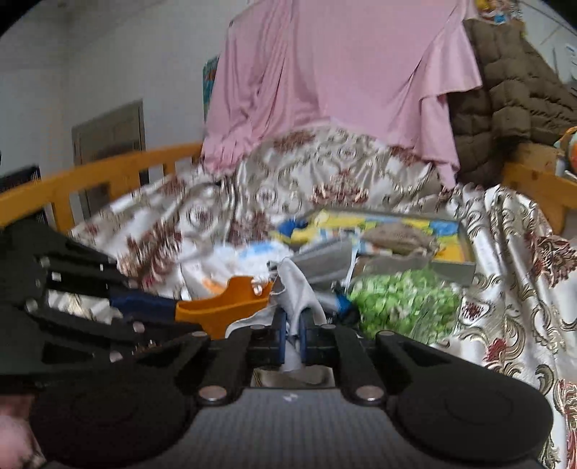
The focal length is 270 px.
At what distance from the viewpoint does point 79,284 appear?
0.119m

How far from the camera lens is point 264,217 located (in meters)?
0.587

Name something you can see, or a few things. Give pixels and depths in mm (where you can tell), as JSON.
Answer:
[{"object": "pale grey-white cloth", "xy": [296, 288], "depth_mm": 145}, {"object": "tray", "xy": [454, 269], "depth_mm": 317}, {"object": "orange holder", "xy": [224, 307]}, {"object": "wooden bed rail", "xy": [533, 184]}, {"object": "brown quilted jacket", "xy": [511, 97]}]

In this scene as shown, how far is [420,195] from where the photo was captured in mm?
657

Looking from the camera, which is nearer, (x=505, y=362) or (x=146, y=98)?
(x=505, y=362)

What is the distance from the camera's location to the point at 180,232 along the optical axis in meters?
0.455

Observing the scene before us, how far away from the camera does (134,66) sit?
1161 millimetres

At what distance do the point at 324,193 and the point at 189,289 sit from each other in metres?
0.487

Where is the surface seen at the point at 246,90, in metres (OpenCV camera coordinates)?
(-0.211, -0.757, 1.084)

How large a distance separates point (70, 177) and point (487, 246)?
855mm

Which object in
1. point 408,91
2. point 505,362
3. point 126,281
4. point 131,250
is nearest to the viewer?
point 126,281

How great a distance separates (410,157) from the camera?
71.3cm

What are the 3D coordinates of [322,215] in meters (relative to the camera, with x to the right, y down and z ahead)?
(0.073, -0.084, 0.627)

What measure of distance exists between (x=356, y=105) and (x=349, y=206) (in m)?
0.579

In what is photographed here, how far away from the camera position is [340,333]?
9.6cm

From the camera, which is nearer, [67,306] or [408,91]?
[67,306]

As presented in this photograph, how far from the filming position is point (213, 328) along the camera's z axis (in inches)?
6.52

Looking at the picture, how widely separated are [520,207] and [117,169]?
37.68 inches
